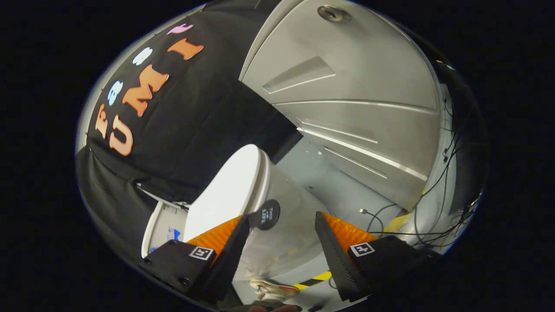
depth of pixel x=165, y=209
[inches] Answer: 17.6 inches
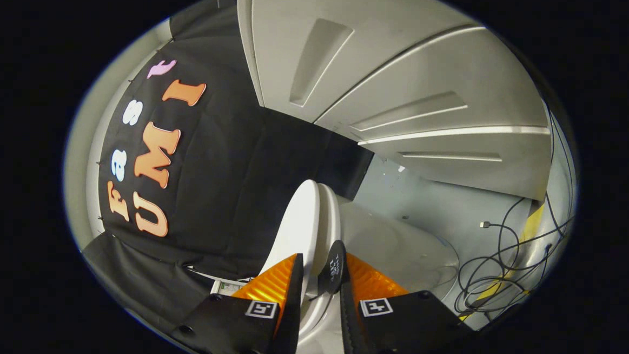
depth of pixel x=206, y=92
[inches] Answer: 25.7 inches
